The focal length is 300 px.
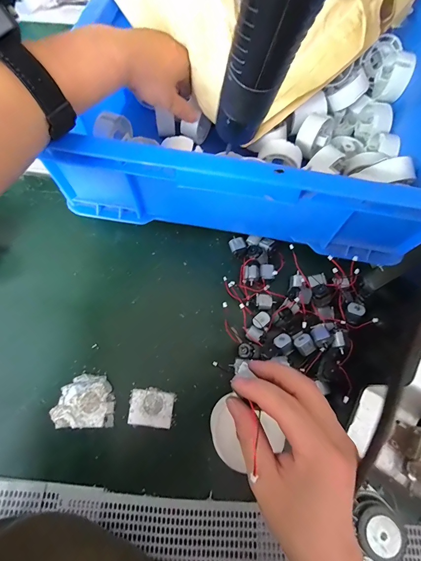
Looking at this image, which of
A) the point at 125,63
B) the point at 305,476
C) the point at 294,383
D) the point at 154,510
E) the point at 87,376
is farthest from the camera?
the point at 87,376

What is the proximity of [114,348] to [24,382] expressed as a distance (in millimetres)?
101

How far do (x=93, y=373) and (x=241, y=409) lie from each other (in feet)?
0.694

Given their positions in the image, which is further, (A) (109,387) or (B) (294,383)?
(A) (109,387)

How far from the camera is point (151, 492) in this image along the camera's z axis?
0.307 metres

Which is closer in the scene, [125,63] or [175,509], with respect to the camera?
[125,63]

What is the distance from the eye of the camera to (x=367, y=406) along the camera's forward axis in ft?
0.861

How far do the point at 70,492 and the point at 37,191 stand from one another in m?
0.363

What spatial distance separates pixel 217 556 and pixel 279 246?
32.8 centimetres

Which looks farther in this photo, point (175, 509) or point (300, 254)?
point (300, 254)

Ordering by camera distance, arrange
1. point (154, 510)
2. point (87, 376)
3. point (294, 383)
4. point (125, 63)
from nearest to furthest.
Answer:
point (294, 383) → point (125, 63) → point (154, 510) → point (87, 376)

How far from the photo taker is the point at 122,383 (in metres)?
0.342

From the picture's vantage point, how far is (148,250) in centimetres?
39.0

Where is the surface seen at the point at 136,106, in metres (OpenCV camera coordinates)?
(-0.110, -0.258, 0.447)

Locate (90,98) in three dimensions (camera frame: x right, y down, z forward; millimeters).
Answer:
(-102, -155, 258)

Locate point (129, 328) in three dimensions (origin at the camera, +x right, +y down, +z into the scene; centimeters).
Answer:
(-9.7, 5.7, 36.1)

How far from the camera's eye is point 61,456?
12.45 inches

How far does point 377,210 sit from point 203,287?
205 mm

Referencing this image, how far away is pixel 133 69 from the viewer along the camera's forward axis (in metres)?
0.259

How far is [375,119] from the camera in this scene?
392mm

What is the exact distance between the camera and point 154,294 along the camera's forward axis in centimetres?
37.4

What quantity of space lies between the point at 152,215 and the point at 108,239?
0.233 ft

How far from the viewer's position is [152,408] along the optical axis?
0.332m
